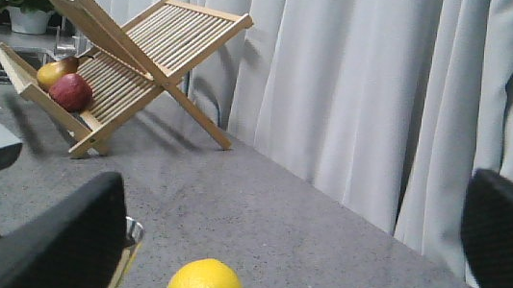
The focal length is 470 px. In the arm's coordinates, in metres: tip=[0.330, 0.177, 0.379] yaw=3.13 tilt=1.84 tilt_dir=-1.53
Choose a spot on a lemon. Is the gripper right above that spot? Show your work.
Lemon: at (206, 287)
Going straight down, the gripper lands: below the image
Error right in the image ≈ -0.050 m
Error up in the image ≈ 0.242 m
Image right, in the arm's axes = (cos(yaw), sin(yaw)) = (cos(3.13), sin(3.13)) = (-1.000, 0.012)
Image up, in the arm's axes = (-sin(yaw), cos(yaw)) = (-0.012, -1.000)
Move = error right × image right + error up × image up = -0.050 × (-1.000, 0.012) + 0.242 × (-0.012, -1.000) = (0.047, -0.243) m
New position = tip + move = (0.330, 0.177) + (0.047, -0.243) = (0.377, -0.066) m
Distance to move = √(0.047² + (-0.243)²) = 0.248 m
Lined up (within 0.02 m)? 0.248 ≥ 0.02, so no
